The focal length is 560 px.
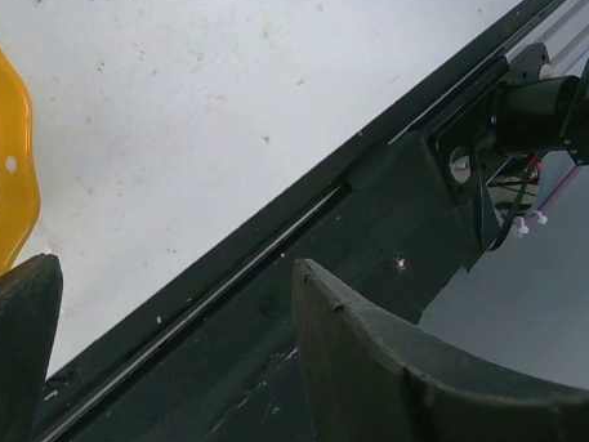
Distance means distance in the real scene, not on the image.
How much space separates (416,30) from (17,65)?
12.70 inches

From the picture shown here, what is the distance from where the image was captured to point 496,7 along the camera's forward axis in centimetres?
54.1

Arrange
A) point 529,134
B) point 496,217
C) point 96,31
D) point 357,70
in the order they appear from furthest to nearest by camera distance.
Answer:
point 496,217
point 529,134
point 357,70
point 96,31

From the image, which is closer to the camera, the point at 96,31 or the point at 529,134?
the point at 96,31

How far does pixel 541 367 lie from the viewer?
620 millimetres

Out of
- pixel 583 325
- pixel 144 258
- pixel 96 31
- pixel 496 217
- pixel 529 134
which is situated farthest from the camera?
pixel 583 325

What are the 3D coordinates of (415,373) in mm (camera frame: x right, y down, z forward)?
(15, 20, 78)

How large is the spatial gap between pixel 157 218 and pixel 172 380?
100mm

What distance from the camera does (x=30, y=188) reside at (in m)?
0.22

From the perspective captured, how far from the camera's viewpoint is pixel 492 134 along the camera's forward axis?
53.2 centimetres

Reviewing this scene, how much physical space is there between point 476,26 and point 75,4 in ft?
1.21

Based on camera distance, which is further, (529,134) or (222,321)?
(529,134)

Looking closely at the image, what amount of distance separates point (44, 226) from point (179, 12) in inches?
5.93

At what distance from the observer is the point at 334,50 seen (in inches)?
16.13

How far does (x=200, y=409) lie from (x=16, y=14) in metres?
0.25

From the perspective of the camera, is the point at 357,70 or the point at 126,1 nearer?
the point at 126,1

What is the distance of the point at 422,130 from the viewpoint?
0.47 metres

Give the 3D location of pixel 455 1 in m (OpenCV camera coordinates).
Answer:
(0.135, -0.188, 0.501)

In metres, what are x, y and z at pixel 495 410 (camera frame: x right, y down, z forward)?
(0.017, 0.016, 0.052)

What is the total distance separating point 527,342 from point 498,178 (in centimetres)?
17.1

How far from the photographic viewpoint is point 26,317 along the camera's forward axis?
0.366 ft

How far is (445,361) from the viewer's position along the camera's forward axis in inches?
3.38

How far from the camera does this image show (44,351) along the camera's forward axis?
0.13 m
